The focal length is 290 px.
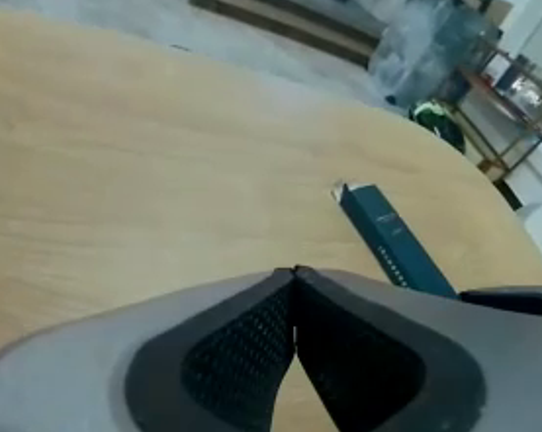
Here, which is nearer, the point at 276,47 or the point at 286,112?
the point at 286,112

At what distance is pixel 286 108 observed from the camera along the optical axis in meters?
0.367

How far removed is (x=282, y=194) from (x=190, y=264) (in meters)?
0.110

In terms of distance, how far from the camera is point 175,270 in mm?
202

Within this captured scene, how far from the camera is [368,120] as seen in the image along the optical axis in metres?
0.437

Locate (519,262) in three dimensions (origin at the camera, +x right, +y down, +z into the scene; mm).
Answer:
(355, 92, 370)

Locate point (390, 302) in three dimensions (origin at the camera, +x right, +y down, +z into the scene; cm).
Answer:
(3.5, 2.7, 8.9)

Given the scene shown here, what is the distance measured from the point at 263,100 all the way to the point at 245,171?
0.131 meters

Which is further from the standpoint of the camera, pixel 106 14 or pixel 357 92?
pixel 357 92

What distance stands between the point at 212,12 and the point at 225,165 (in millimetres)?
1838

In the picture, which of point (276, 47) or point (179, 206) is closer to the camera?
point (179, 206)

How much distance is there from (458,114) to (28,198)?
7.612 ft

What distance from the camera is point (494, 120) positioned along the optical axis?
159.6 centimetres

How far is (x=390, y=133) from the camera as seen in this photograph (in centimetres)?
43.9

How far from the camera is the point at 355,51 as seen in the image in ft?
6.385

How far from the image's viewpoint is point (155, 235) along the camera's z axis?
209 mm

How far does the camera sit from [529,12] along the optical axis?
1.230 meters
